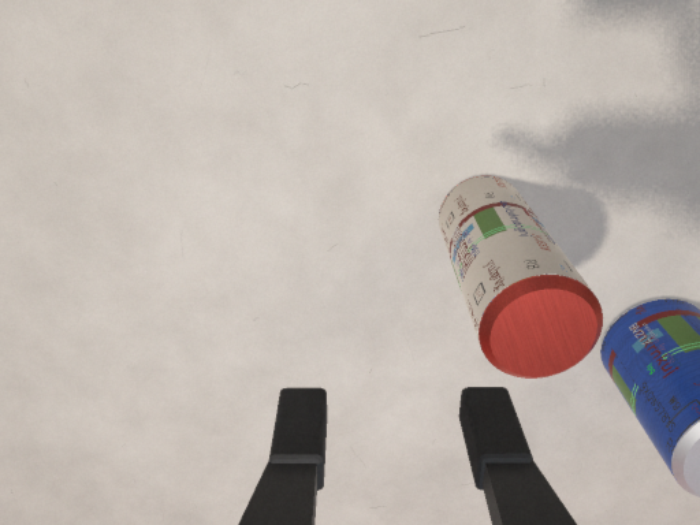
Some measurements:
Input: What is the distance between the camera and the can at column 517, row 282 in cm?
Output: ~23.9 cm
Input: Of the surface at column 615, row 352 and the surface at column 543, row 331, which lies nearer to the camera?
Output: the surface at column 543, row 331
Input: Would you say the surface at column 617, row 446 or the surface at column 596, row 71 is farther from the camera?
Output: the surface at column 617, row 446
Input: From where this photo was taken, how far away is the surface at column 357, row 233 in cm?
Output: ~37.0 cm
